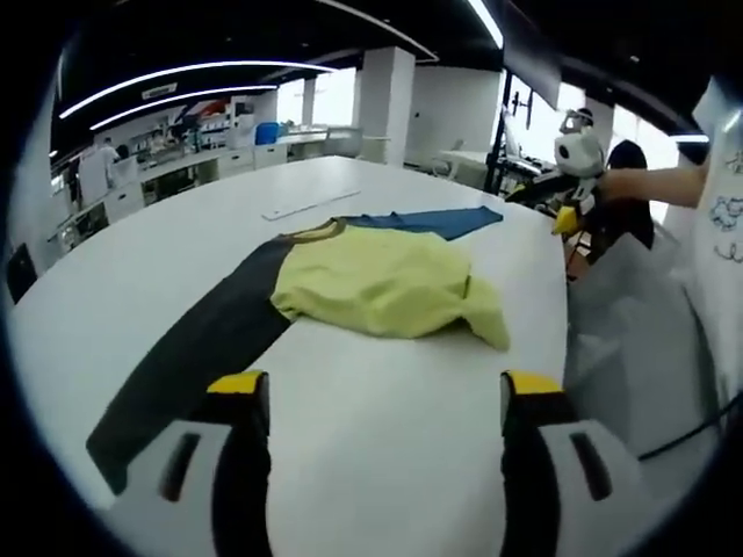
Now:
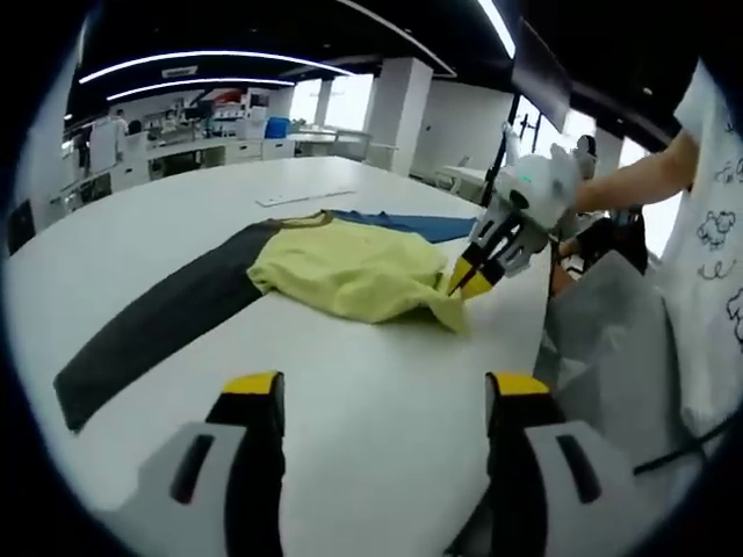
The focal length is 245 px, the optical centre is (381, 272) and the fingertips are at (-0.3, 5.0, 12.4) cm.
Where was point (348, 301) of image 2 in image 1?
[382, 316]
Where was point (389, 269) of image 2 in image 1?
[418, 277]
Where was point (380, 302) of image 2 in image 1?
[415, 314]
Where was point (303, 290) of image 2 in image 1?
[333, 311]
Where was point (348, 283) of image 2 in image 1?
[379, 297]
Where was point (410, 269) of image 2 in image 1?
[439, 276]
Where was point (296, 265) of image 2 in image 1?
[320, 284]
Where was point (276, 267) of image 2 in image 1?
[301, 290]
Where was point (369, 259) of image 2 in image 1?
[393, 267]
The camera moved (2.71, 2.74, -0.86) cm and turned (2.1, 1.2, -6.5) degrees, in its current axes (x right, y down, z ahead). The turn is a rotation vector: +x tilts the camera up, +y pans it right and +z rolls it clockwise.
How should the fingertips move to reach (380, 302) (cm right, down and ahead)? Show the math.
Same point in image 1: (415, 314)
Lens distortion: small
With the camera's turn undone = (415, 314) rotated by (-2.1, -1.2, 6.5) degrees = (405, 326)
Disparity in x = 405 − 380 = 25 px
Pixels from centre = 405 − 381 = 24 px
Depth = (focal length × move right − pixels from centre × move ahead) ÷ disparity = (245 × 2.71 − 24 × (-0.86)) ÷ 25 = (663.95 − (-20.64)) ÷ 25 = 684.59 ÷ 25 = 27.4 cm
Right of the camera = (x − centre x) × depth ÷ focal length = (380 − 381) × 27.4 ÷ 245 = -0.1 cm
Down from the camera = (y − centre y) × depth ÷ focal length = (302 − 272) × 27.4 ÷ 245 = 3.4 cm
From the fingertips = (right, down, depth) − fingertips = (-0.1, 3.4, 27.4) − (-0.3, 5.0, 12.4) = (0.2, -1.6, 15.0) cm
Between the fingers? no
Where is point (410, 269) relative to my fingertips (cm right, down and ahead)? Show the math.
Same point in image 1: (439, 276)
Lens distortion: small
With the camera's turn undone = (439, 276) rotated by (-2.1, -1.2, 6.5) degrees = (432, 291)
Disparity in x = 432 − 410 = 22 px
Pixels from centre = 432 − 381 = 51 px
Depth = (focal length × move right − pixels from centre × move ahead) ÷ disparity = (245 × 2.71 − 51 × (-0.86)) ÷ 22 = (663.95 − (-43.86)) ÷ 22 = 707.81 ÷ 22 = 32.2 cm
Right of the camera = (x − centre x) × depth ÷ focal length = (410 − 381) × 32.2 ÷ 245 = 3.8 cm
Down from the camera = (y − centre y) × depth ÷ focal length = (269 − 272) × 32.2 ÷ 245 = -0.4 cm
From the fingertips = (right, down, depth) − fingertips = (3.8, -0.4, 32.2) − (-0.3, 5.0, 12.4) = (4.1, -5.4, 19.8) cm
Between the fingers? no
